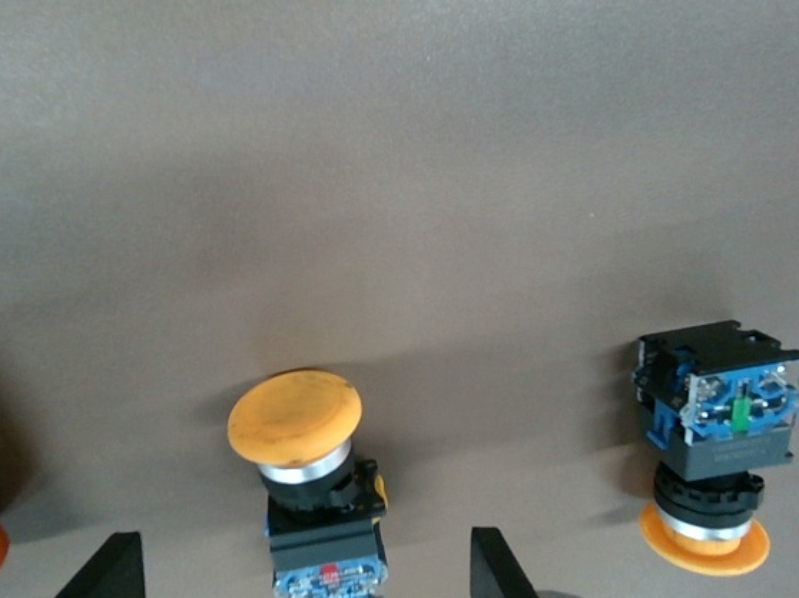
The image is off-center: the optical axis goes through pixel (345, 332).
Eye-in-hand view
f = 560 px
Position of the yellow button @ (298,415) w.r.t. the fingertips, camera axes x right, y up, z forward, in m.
(-0.003, 0.039, -0.007)

